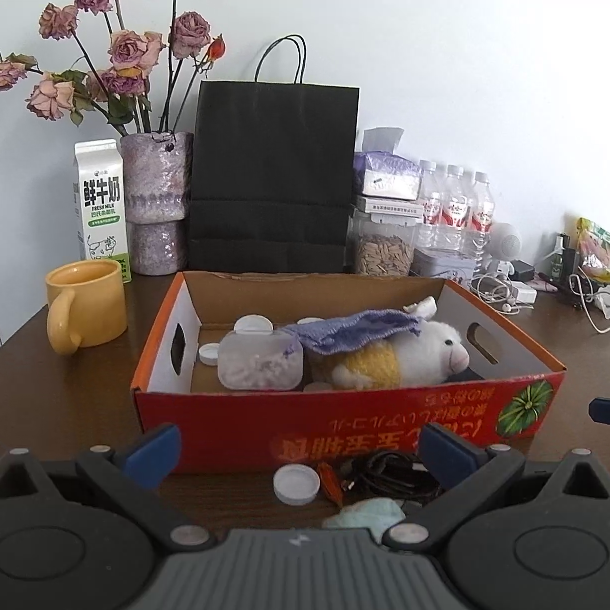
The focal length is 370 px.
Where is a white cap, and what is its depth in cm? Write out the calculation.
Location: (296, 483)
Endpoints: (272, 485), (320, 485)
Apparent size = 320 - 272 = 48 px
Real size ≈ 3.0 cm
Depth = focal length × real size / apparent size = 370 × 3.0 / 48 = 23.1 cm
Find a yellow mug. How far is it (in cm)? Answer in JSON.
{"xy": [85, 310], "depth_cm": 34.7}
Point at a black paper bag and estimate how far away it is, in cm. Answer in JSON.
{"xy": [273, 180], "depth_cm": 54.3}
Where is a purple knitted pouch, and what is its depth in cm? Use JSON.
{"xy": [353, 330], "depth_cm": 27.3}
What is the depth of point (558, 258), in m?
0.712
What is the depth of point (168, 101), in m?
0.447
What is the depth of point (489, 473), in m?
0.078
